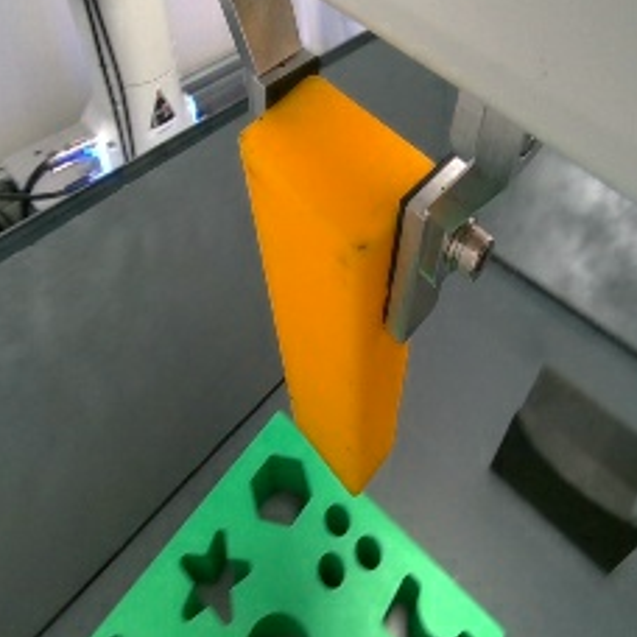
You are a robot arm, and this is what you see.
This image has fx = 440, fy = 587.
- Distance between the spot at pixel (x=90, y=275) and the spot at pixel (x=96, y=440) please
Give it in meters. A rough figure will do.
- 0.11 m
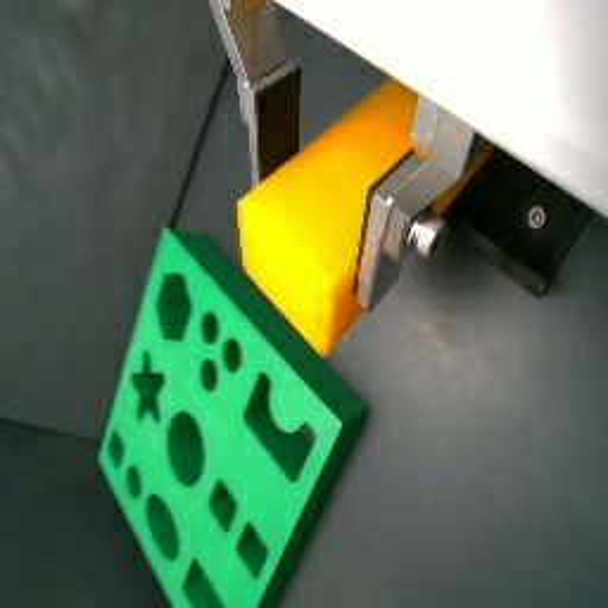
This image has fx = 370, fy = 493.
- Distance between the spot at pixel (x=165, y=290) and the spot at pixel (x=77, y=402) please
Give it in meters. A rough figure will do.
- 0.22 m
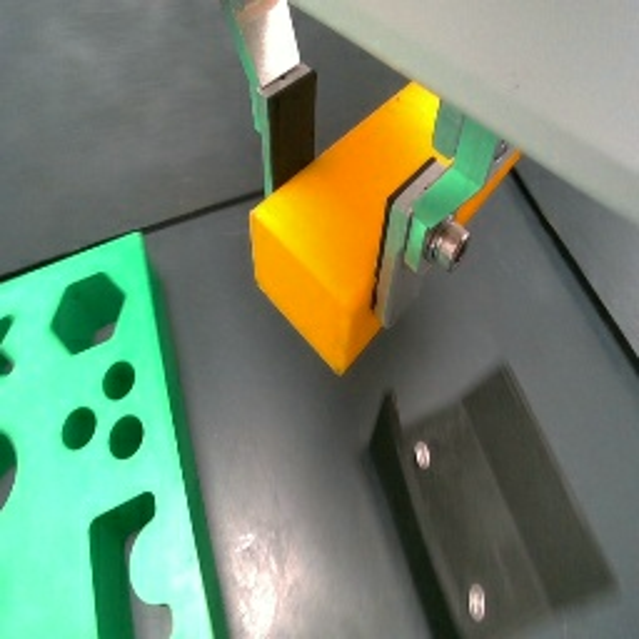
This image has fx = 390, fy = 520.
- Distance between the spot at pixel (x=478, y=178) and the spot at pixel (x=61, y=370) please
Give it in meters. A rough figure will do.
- 0.27 m
